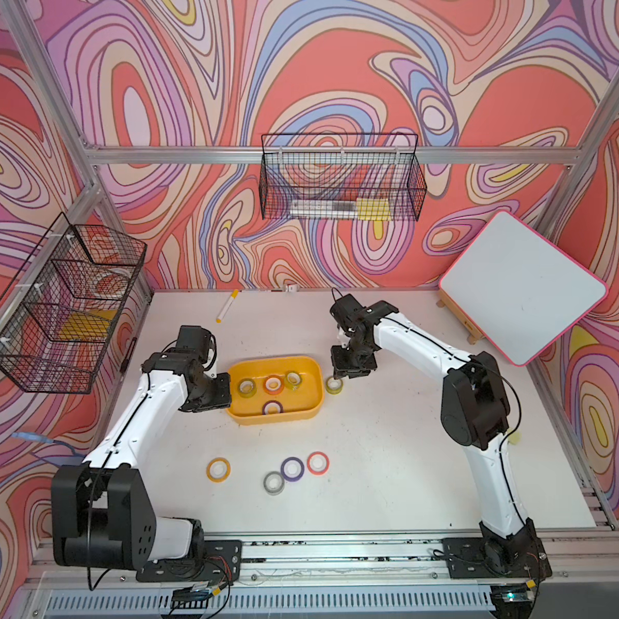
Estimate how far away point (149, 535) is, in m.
0.458
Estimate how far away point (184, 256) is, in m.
1.166
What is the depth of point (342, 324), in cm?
81.9
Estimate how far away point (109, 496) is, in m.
0.410
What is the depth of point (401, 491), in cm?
83.8
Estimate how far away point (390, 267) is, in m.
1.205
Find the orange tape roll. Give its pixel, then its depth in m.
(218, 469), 0.868 m
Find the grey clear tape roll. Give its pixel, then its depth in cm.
(273, 482), 84.5 cm
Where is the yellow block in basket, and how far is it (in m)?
(81, 326), 0.730 m
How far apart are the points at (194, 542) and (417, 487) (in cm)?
47.8
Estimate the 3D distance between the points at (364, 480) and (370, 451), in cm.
7.1
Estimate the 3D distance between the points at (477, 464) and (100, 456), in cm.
55.1
